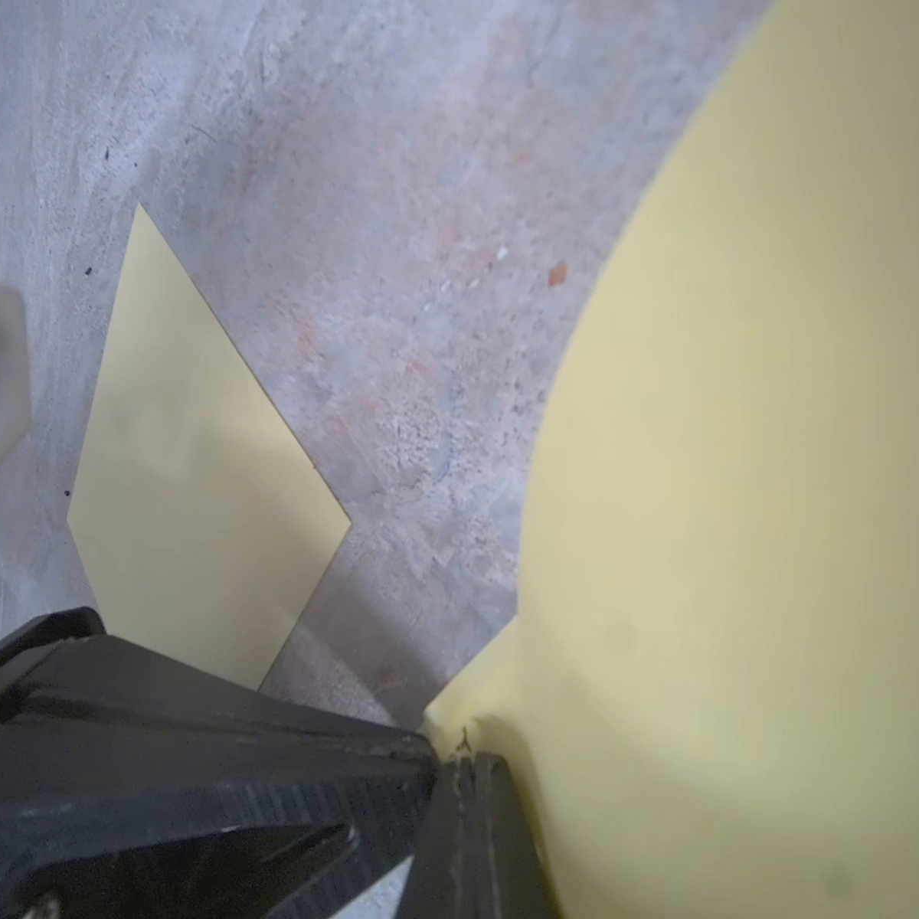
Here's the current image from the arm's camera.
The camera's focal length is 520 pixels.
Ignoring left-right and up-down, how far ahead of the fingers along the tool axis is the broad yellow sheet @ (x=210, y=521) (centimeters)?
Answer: 7.7 centimeters.
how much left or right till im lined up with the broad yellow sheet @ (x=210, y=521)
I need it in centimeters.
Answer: 8.3 centimeters left.
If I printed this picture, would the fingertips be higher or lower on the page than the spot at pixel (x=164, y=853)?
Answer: Higher.
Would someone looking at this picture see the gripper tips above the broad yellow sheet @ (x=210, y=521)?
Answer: No.
